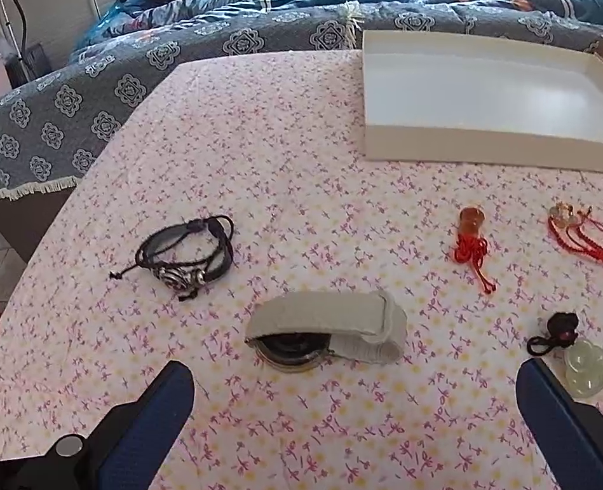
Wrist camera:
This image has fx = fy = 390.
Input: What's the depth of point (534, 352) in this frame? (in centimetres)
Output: 18.5
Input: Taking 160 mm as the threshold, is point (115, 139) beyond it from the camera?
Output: yes
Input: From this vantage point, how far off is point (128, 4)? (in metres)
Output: 1.706
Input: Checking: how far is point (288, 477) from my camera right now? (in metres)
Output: 0.165
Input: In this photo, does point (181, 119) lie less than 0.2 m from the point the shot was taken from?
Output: no
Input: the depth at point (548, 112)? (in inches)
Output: 13.4
